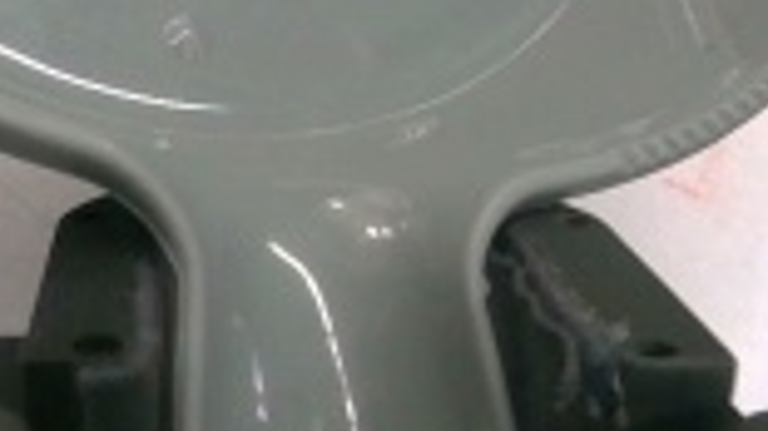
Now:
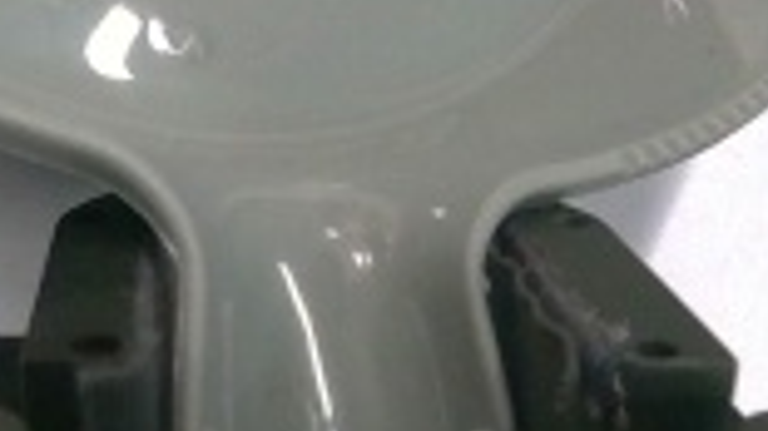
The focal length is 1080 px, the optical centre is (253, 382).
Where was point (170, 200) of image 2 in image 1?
moved
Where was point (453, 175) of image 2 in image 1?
moved
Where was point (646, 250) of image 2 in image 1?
out of view
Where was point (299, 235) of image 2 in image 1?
moved
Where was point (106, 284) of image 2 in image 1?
on the gripper
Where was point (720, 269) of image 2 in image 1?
out of view
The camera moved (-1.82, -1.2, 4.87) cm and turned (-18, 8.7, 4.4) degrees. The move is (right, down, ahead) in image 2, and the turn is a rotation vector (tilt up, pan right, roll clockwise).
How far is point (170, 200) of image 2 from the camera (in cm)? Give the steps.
Same point in image 1: it moved, so can't triangulate
Estimated depth: about 9.8 cm
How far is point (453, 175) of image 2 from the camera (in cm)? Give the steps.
Same point in image 1: it moved, so can't triangulate
Estimated depth: about 11.1 cm
